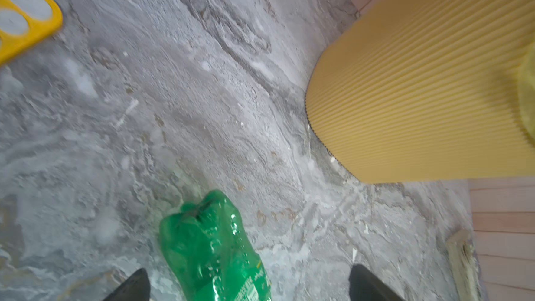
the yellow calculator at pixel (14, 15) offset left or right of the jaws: Left 16.0 cm.
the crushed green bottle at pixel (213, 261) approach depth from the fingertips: 3.6 cm.
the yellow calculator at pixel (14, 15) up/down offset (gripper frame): Up 11.0 cm.
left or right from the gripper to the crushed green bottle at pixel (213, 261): Left.
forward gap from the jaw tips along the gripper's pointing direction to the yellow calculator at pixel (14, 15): 10.9 cm.
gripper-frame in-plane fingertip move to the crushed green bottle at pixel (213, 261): Left 2.3 cm and down 3.2 cm.
